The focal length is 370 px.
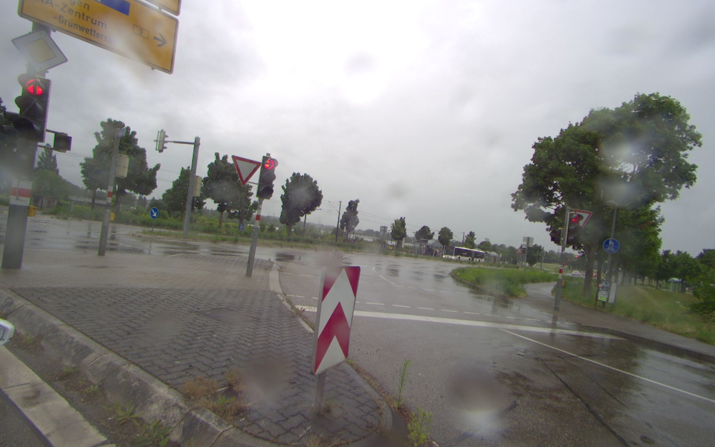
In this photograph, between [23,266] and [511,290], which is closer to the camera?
[23,266]

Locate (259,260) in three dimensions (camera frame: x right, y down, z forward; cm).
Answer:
(-379, 101, 1398)

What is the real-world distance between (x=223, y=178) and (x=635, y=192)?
127ft

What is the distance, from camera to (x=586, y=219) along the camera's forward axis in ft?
44.4

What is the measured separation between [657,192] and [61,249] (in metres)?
22.5

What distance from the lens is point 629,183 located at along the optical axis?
15.8m

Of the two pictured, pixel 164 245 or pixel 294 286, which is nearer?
pixel 294 286

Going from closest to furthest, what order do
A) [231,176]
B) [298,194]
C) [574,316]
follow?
[574,316]
[231,176]
[298,194]

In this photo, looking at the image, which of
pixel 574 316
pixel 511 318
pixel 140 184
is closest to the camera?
pixel 511 318

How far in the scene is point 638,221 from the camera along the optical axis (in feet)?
77.7

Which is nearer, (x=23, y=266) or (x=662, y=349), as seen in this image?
(x=23, y=266)

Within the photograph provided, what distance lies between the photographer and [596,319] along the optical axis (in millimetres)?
12093

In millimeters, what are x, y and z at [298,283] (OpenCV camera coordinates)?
(-1807, 1419, 10903)

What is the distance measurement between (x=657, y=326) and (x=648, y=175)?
6.68 m

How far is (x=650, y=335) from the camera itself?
9998 mm

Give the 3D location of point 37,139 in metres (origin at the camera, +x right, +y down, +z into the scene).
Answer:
(-5.87, -1.66, 6.71)

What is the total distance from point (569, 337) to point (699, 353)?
2.89 m

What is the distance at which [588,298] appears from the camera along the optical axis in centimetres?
1680

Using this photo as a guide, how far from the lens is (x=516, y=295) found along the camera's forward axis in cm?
1585

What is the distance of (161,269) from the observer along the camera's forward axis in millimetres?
9311

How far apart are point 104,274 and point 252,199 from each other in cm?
5654

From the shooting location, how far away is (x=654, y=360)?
7.41 meters

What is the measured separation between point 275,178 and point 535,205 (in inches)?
642
